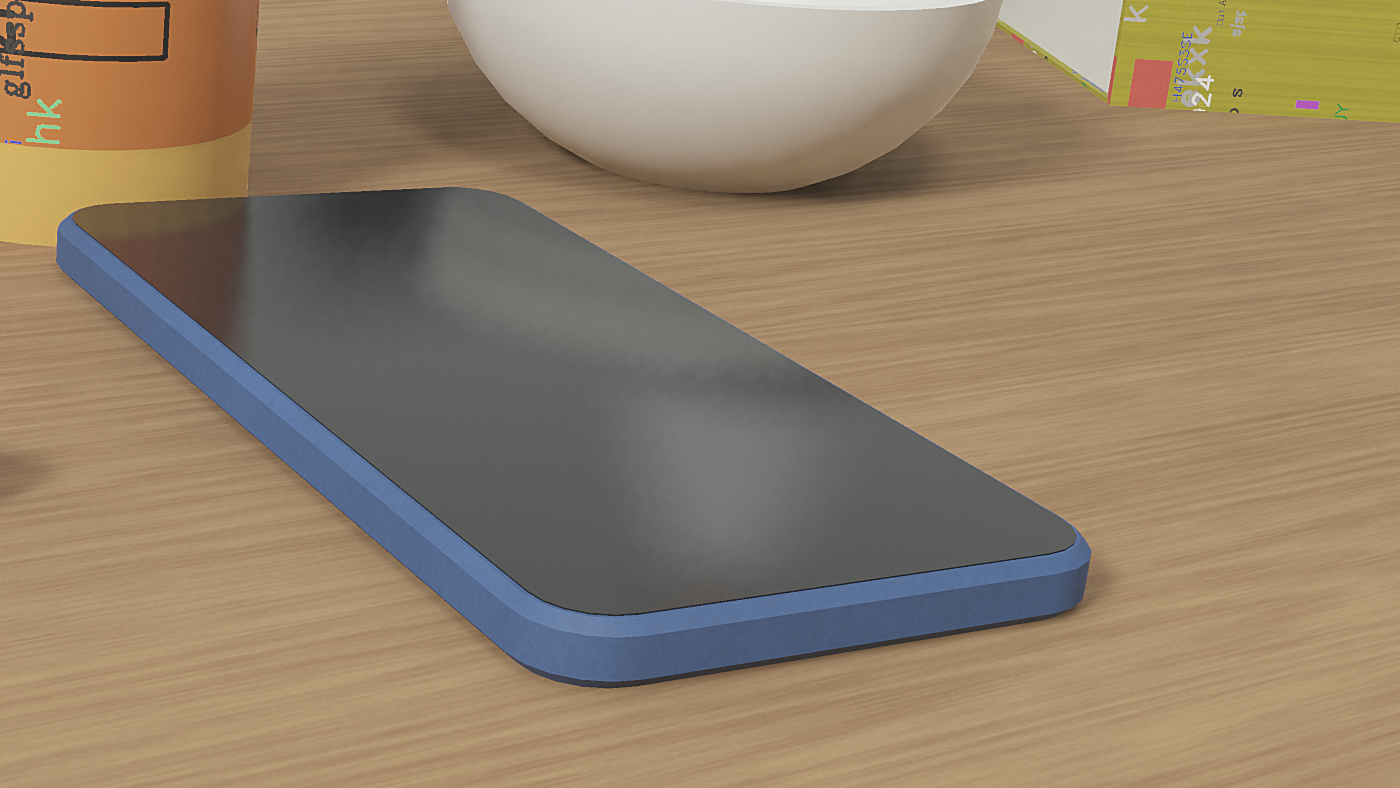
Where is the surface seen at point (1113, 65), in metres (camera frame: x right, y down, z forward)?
(0.087, -0.069, 0.587)

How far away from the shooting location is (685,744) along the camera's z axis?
0.278 meters

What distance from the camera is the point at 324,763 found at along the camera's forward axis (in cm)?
26.6

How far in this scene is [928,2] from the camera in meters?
0.518

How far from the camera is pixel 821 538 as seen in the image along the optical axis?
31.3 centimetres

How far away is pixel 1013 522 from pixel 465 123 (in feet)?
0.699

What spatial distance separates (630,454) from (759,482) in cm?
1.6

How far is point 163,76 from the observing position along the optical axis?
40.9cm

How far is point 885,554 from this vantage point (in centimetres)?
31.0

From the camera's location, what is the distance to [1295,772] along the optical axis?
0.944 ft

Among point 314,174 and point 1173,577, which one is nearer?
point 1173,577

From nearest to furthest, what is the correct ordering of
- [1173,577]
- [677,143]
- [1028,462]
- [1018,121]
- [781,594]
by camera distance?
[781,594] < [1173,577] < [1028,462] < [677,143] < [1018,121]

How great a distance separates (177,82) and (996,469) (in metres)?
0.137

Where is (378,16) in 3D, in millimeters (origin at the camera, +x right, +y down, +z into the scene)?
(-68, -80, 591)

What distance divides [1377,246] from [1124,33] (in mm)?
102

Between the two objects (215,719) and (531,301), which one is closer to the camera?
(215,719)

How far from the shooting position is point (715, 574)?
0.982ft

